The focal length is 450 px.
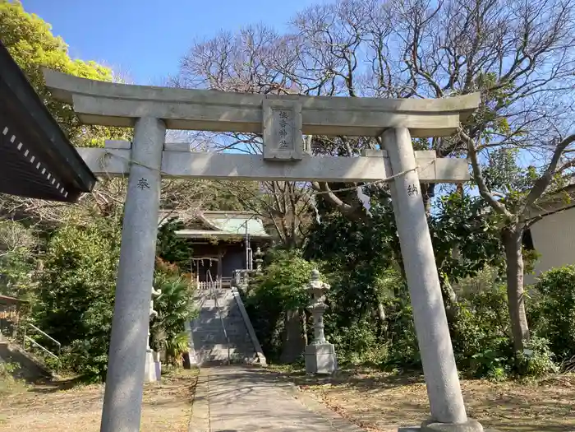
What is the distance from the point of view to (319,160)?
17.6 feet

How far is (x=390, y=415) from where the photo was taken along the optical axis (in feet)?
22.5

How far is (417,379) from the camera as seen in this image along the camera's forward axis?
9703 millimetres

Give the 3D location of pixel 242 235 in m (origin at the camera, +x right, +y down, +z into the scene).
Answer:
(-2.61, 1.15, 26.44)

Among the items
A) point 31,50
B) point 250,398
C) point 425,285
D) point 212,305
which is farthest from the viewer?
point 212,305

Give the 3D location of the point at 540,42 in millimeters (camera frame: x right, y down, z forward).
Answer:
(5579, -3816, 10000)

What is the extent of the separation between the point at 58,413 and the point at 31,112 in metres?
6.51

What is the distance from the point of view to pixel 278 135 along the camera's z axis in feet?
17.1

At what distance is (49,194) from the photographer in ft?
16.0

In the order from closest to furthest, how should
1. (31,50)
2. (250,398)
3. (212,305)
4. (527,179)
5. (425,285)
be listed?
(425,285)
(250,398)
(527,179)
(31,50)
(212,305)

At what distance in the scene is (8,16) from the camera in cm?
1365

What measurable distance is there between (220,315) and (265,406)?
11370 millimetres

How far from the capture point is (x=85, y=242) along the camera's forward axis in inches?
477

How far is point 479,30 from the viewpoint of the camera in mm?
10422

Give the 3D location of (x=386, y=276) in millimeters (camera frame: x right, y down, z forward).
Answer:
(3170, 1947, 14547)

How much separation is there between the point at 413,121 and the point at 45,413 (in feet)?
25.2

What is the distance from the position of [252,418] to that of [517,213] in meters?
6.32

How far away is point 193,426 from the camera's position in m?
6.21

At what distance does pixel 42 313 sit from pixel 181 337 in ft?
12.8

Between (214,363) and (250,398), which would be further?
(214,363)

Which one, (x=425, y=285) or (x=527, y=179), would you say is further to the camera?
(x=527, y=179)

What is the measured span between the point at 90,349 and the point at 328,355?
603 cm

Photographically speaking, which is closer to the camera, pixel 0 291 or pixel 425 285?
pixel 425 285
